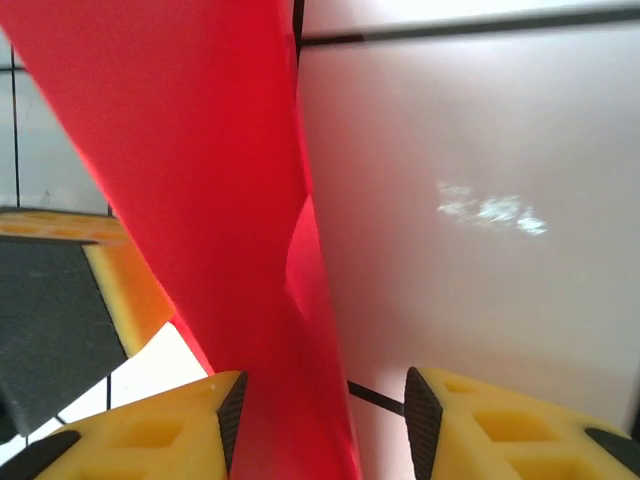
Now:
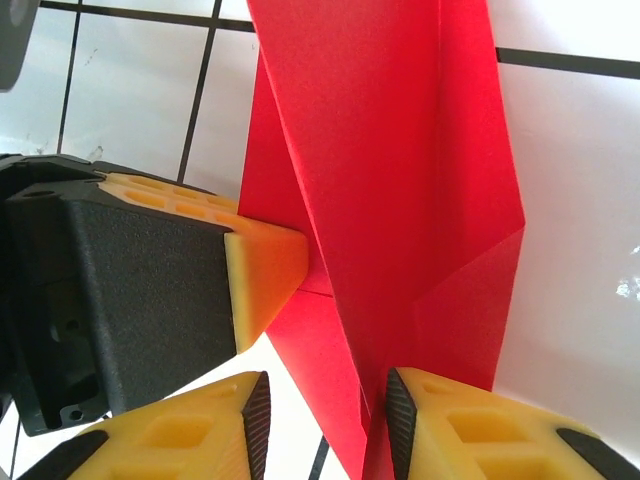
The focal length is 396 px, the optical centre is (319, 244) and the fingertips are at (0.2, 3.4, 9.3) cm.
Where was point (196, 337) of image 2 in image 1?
[81, 347]
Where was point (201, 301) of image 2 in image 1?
[77, 312]
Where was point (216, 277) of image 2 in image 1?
[86, 288]
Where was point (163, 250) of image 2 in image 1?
[24, 270]
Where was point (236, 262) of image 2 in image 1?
[103, 271]
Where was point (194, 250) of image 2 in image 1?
[56, 266]
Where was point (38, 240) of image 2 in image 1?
out of view
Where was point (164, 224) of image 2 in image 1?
[20, 246]
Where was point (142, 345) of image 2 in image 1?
[28, 361]
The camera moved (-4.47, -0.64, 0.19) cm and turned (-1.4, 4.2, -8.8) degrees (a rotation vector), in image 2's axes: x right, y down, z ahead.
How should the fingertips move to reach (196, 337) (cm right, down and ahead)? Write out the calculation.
Same point in image 1: (81, 347)
Lens distortion: small
Corrected for the turn = (81, 347) rotated by (1.4, -4.2, 8.8) degrees = (28, 300)
Shift in x = 28 − 196 = -168 px
Pixels from centre = 28 − 319 = -291 px
Depth = (focal length × move right − pixels from centre × move ahead) ÷ shift = (396 × (-4.47) − (-291) × 0.19) ÷ (-168) = (-1770.12 − (-55.29)) ÷ (-168) = -1714.83 ÷ (-168) = 10.2 cm
Right of the camera = (x − centre x) × depth ÷ focal length = (196 − 319) × 10.2 ÷ 396 = -3.2 cm
Down from the camera = (y − centre y) × depth ÷ focal length = (337 − 244) × 10.2 ÷ 396 = 2.4 cm
From the fingertips = (right, down, depth) − fingertips = (-3.2, 2.4, 10.2) − (0.2, 3.4, 9.3) = (-3.4, -1.0, 0.9) cm
Would closing now pinch that exact spot? maybe
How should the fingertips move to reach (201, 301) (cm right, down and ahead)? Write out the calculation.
Same point in image 1: (77, 312)
Lens distortion: small
Corrected for the turn = (77, 312) rotated by (1.4, -4.2, 8.8) degrees = (29, 263)
Shift in x = 29 − 201 = -172 px
Pixels from centre = 29 − 319 = -290 px
Depth = (focal length × move right − pixels from centre × move ahead) ÷ shift = (396 × (-4.47) − (-290) × 0.19) ÷ (-172) = (-1770.12 − (-55.1)) ÷ (-172) = -1715.02 ÷ (-172) = 10.0 cm
Right of the camera = (x − centre x) × depth ÷ focal length = (201 − 319) × 10.0 ÷ 396 = -3.0 cm
Down from the camera = (y − centre y) × depth ÷ focal length = (301 − 244) × 10.0 ÷ 396 = 1.4 cm
From the fingertips = (right, down, depth) − fingertips = (-3.0, 1.4, 10.0) − (0.2, 3.4, 9.3) = (-3.2, -2.0, 0.7) cm
Would closing now pinch that exact spot? maybe
